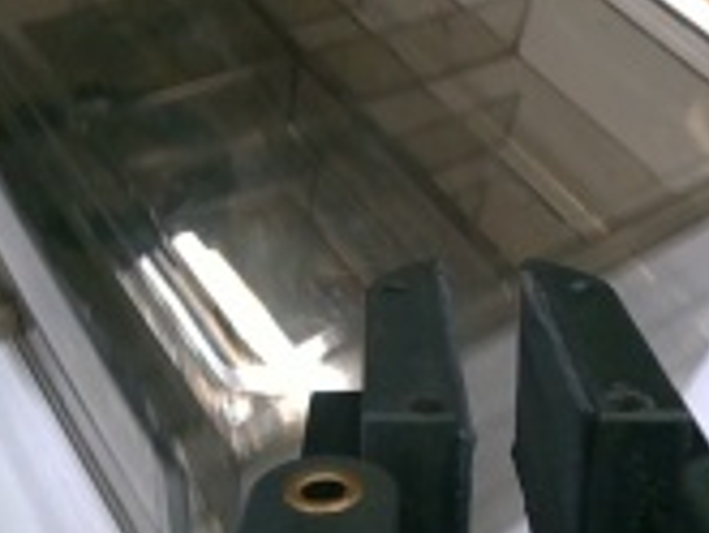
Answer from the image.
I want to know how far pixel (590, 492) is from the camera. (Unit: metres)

0.076 metres.

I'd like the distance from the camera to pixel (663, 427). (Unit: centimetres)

7.4 centimetres.

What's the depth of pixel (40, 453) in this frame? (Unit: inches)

8.8 inches.

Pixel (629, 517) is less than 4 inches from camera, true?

Yes.

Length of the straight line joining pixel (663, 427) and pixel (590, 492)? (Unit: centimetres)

0.8 centimetres.

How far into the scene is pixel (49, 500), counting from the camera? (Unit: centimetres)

21.6 centimetres.

